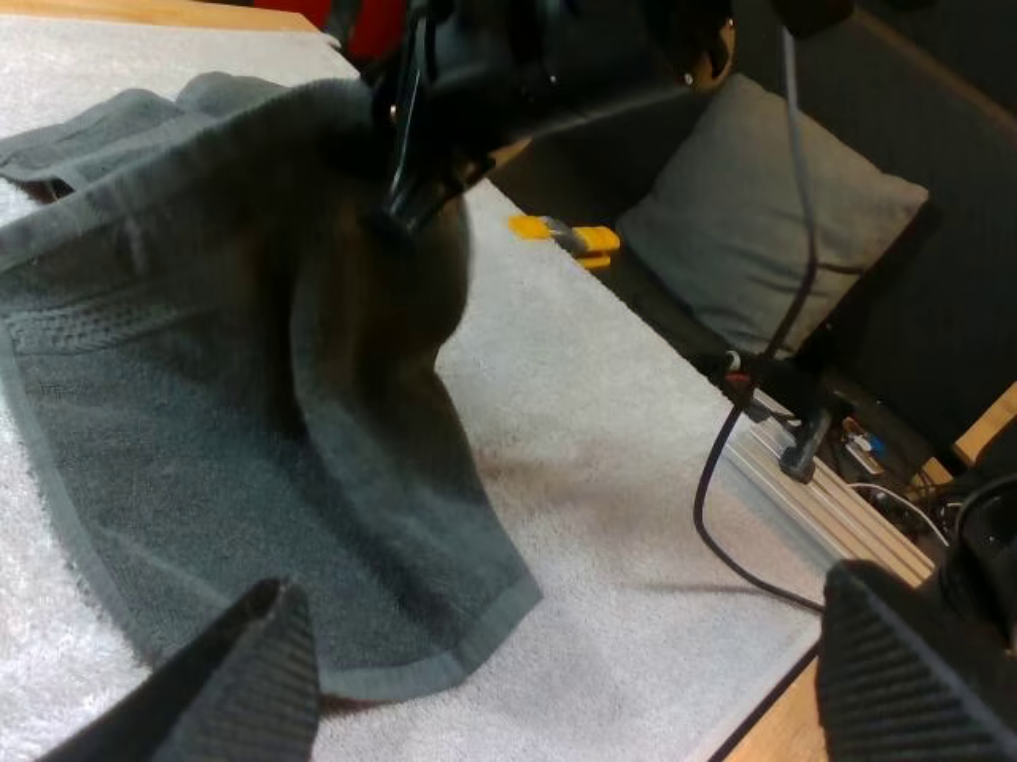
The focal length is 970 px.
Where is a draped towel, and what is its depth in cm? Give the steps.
Position in the image: (224, 446)
Opposite edges: (25, 439), (434, 362)
Apparent size = sqrt((434 - 25)**2 + (439 - 362)**2) = 416 px
Real size ~ 18.5 cm
Distance from the camera = focal length * real size / apparent size = 970 * 18.5 / 416 = 43.1 cm
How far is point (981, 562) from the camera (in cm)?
41.5
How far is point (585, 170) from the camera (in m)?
1.511
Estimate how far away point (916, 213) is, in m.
1.207
